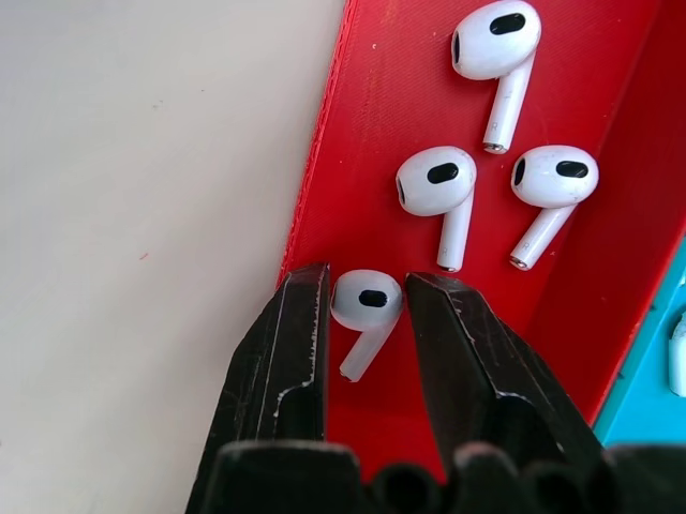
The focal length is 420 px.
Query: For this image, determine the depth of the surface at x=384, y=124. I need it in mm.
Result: 99 millimetres from the camera.
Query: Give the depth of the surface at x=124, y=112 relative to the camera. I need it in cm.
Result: 9.7 centimetres from the camera.
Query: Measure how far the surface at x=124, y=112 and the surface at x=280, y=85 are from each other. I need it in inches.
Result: Straight line: 1.4 inches.
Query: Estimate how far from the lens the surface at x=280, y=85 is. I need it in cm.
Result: The surface at x=280, y=85 sits about 9.7 centimetres away.
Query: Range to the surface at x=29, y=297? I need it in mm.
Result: 106 millimetres.
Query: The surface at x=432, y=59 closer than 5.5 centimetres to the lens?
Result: No.
